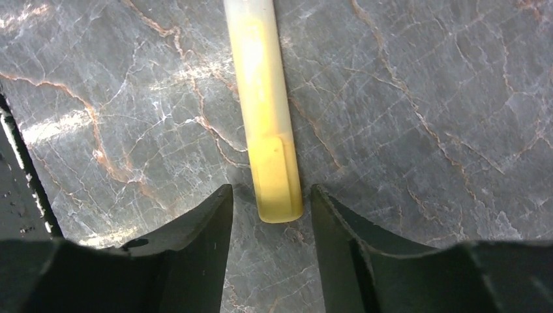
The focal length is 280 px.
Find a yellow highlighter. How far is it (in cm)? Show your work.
Position in the image: (273, 138)
Opposite edges: (242, 113), (287, 105)
Size in the image = √((287 − 242)² + (113 − 105)²) = 46 px
Physical size ≈ 2.3 cm
Depth = focal length × physical size ÷ size in the image = 280 × 2.3 ÷ 46 = 14.0 cm
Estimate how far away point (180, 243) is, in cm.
7.8
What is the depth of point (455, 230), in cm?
14.9
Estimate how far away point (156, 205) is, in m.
0.165
